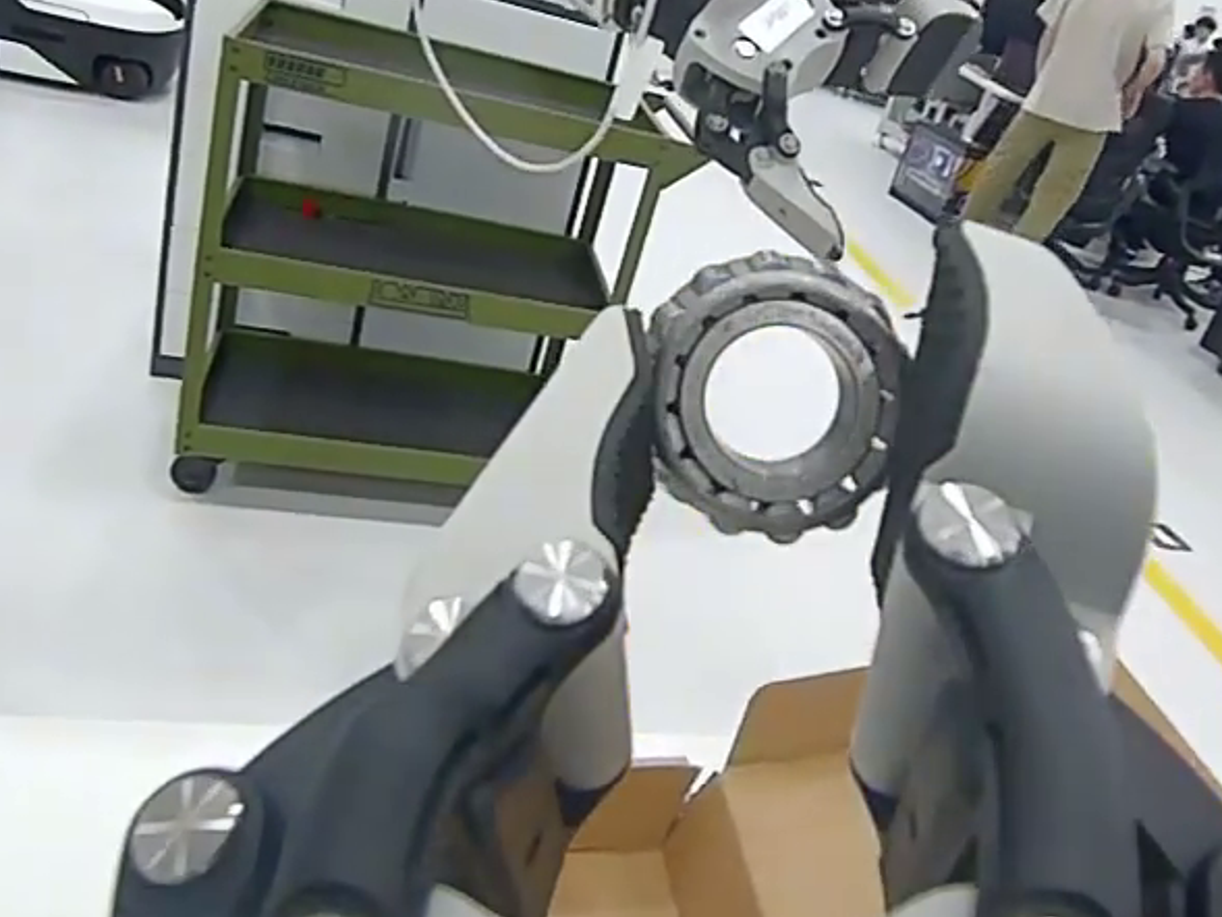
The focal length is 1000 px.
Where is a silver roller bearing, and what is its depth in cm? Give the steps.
Pixel: (822, 486)
Edge pixels: (772, 253), (786, 539)
Size in pixels = sqrt((786 - 772)^2 + (539 - 253)^2) = 286 px
Real size: about 3.5 cm
Distance = focal length * real size / size in pixels = 1000 * 3.5 / 286 = 12.2 cm
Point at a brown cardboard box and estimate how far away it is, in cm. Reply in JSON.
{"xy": [750, 866], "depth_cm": 51.1}
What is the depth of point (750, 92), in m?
0.414
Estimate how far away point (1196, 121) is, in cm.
355.1
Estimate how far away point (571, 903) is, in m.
0.531
